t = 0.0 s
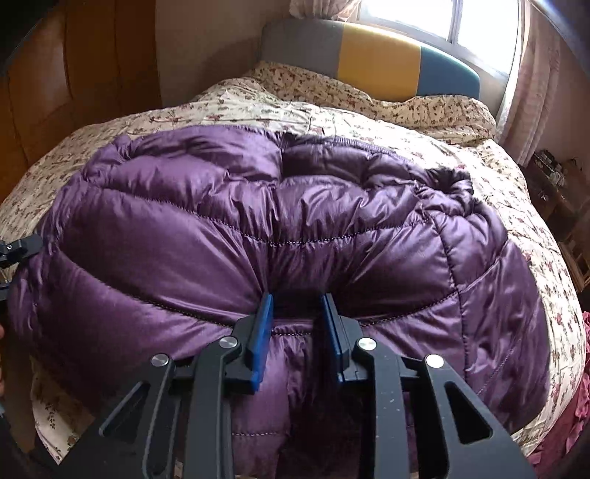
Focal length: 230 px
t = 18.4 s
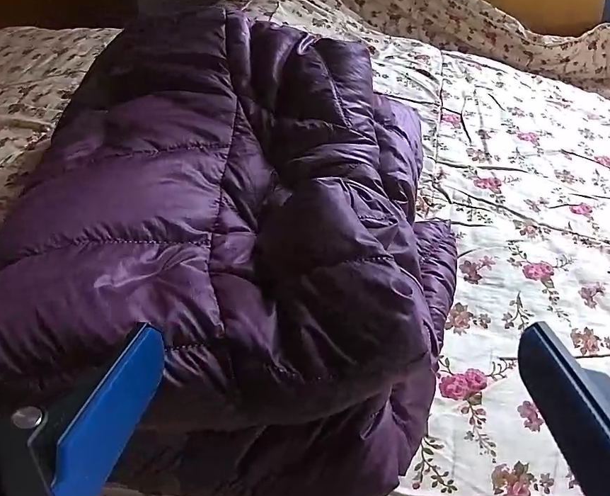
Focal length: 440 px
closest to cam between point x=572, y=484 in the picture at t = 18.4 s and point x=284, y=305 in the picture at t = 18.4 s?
point x=284, y=305 in the picture at t = 18.4 s
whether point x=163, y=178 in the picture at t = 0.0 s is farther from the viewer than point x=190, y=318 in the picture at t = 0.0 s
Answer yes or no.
yes
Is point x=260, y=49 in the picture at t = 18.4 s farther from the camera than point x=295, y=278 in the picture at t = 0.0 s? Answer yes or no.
yes
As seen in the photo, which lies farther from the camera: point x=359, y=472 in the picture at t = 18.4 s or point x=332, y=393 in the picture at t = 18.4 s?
point x=359, y=472 in the picture at t = 18.4 s
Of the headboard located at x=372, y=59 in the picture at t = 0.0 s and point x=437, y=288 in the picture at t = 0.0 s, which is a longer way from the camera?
the headboard located at x=372, y=59 in the picture at t = 0.0 s
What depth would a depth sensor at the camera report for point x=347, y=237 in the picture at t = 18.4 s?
15.7 centimeters
